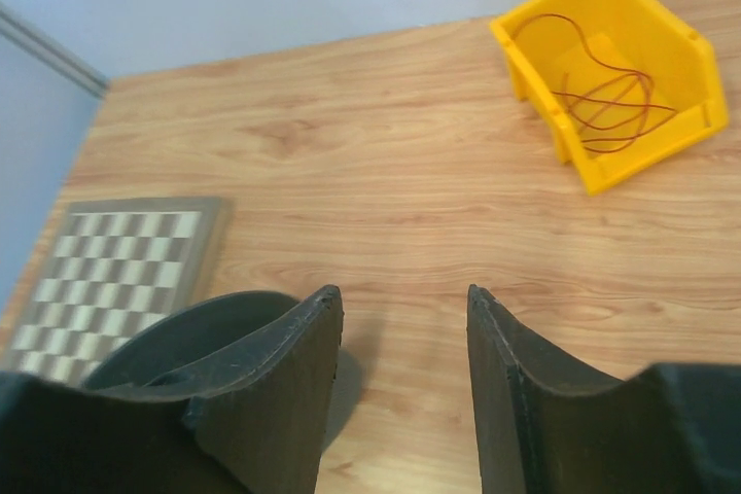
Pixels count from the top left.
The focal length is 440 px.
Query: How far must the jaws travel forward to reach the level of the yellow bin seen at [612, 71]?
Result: 325 mm in the pointing direction.
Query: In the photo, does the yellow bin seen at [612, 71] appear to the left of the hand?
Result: no
